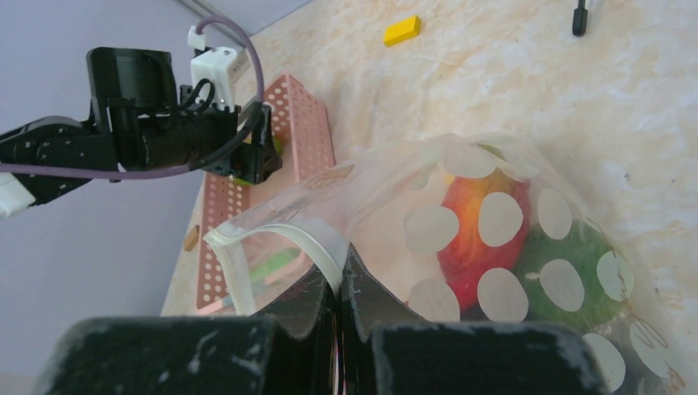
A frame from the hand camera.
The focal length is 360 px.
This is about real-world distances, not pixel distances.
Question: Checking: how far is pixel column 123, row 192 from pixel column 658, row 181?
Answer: About 808 millimeters apart.

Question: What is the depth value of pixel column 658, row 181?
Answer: Around 249 millimeters.

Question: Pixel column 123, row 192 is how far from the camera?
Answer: It's roughly 703 millimeters from the lens.

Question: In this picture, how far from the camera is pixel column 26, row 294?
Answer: Its depth is about 597 millimeters.

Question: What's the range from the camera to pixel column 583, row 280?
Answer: Close to 223 millimeters.

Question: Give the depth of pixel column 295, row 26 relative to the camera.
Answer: The camera is 712 millimeters from pixel column 295, row 26.

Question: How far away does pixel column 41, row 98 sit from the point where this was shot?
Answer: Somewhere near 612 millimeters.

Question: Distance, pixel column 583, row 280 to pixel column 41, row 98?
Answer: That's roughly 820 millimeters.

